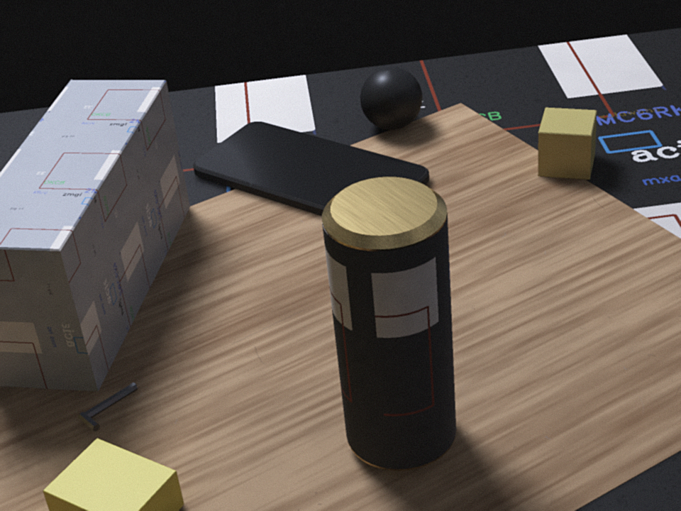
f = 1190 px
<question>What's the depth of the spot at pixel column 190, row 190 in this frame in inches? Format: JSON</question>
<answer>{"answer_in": 30.8}</answer>
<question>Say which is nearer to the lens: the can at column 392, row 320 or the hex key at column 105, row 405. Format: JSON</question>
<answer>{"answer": "can"}</answer>
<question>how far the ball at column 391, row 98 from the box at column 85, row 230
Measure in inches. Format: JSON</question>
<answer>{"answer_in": 10.6}</answer>
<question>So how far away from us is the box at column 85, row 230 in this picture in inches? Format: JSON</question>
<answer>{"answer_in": 23.6}</answer>
